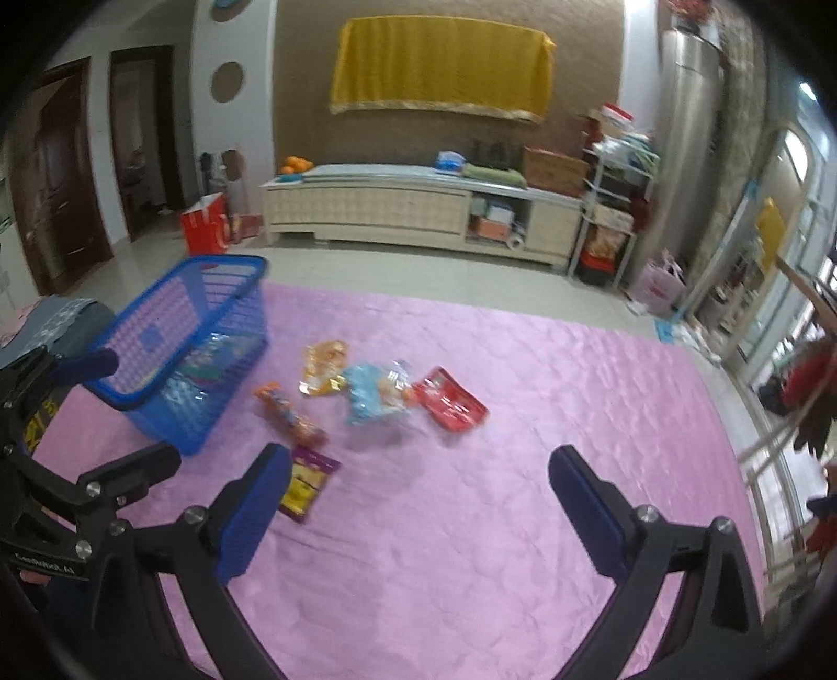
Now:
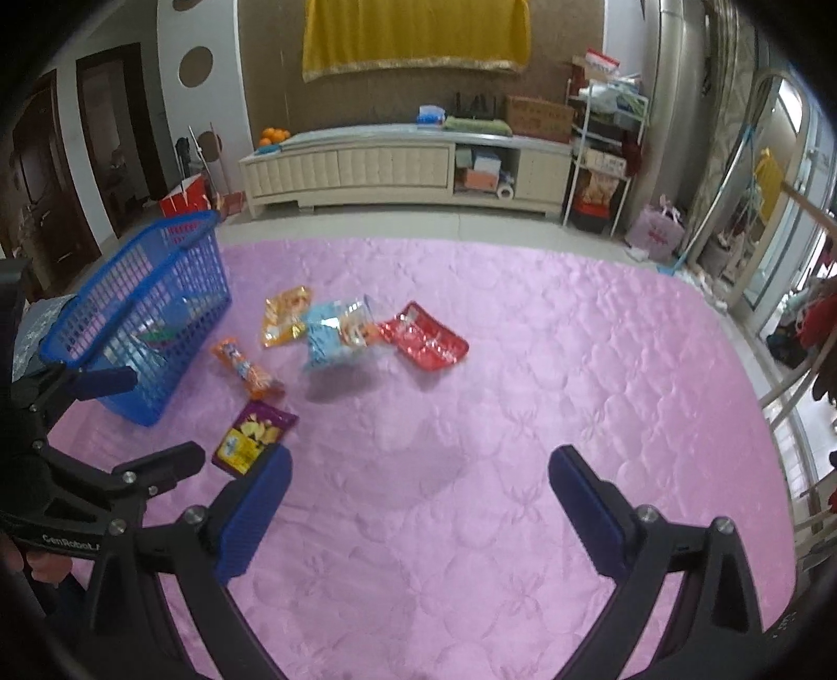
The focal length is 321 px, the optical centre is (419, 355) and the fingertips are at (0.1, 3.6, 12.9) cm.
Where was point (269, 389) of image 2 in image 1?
[315, 437]
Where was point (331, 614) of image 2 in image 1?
[367, 627]
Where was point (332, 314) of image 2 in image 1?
[373, 375]
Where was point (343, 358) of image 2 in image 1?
[382, 416]
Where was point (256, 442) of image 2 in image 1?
[303, 482]
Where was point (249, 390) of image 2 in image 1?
[297, 436]
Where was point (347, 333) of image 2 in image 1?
[388, 395]
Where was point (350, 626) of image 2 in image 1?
[382, 637]
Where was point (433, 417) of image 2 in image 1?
[456, 470]
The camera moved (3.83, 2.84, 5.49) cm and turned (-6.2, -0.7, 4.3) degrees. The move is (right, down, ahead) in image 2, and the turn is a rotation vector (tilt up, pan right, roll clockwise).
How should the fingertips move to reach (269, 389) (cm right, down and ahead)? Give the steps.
Match in image 1: (315, 437)
Lens distortion: too large to triangulate
Depth ~ 27.8 cm
Right of the camera ~ -14.2 cm
Down from the camera ~ 3.2 cm
From the fingertips = (right, down, depth) - fingertips = (-14.2, 3.2, 27.8) - (0.1, 3.6, 12.9) = (-14.3, -0.4, 14.9) cm
Between the fingers? no
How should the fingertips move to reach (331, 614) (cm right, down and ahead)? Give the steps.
Match in image 1: (367, 627)
Lens distortion: too large to triangulate
Depth ~ 16.4 cm
Right of the camera ~ -6.2 cm
Down from the camera ~ 18.2 cm
From the fingertips = (right, down, depth) - fingertips = (-6.2, 18.2, 16.4) - (0.1, 3.6, 12.9) = (-6.3, 14.6, 3.5) cm
Between the fingers? no
